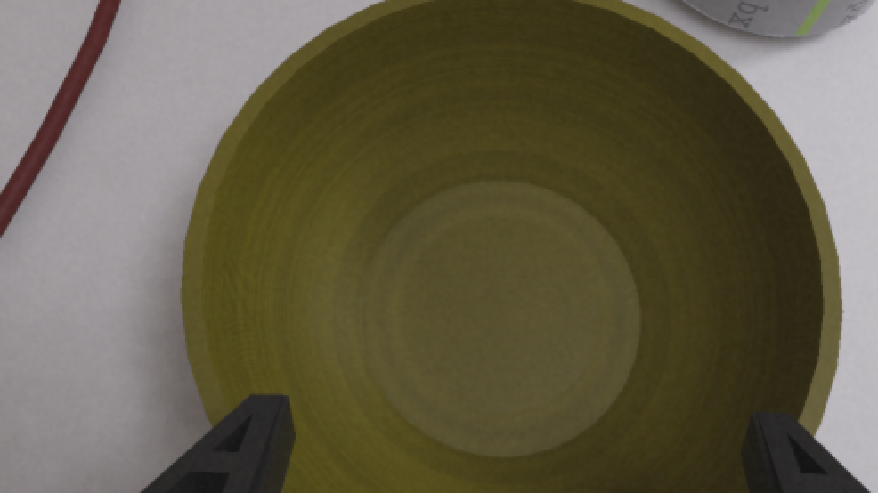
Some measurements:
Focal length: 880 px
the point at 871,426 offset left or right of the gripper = 6.9 cm to the right
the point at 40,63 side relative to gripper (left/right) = left
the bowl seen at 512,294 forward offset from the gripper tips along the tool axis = 5.1 cm
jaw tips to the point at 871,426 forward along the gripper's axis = 3.8 cm
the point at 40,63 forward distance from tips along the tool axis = 9.0 cm
